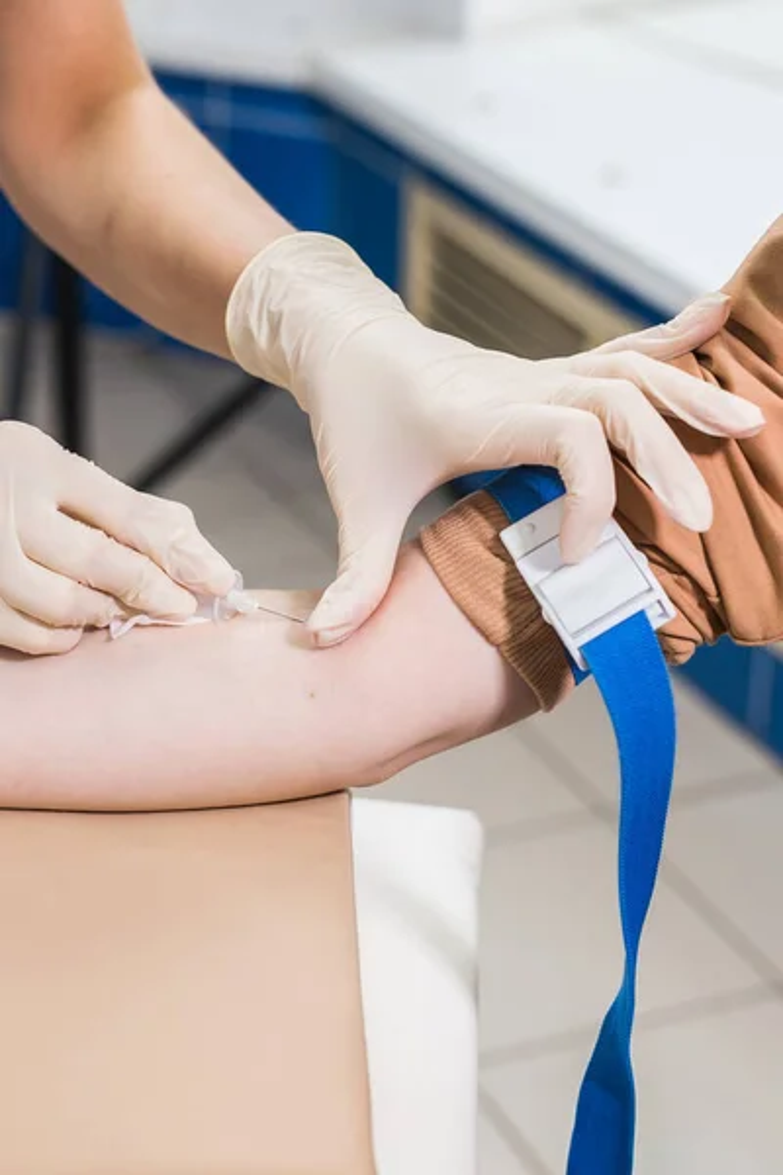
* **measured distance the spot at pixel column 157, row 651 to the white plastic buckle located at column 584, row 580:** 0.157 m
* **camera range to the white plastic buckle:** 0.915 m
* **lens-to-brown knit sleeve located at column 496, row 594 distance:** 0.961 m
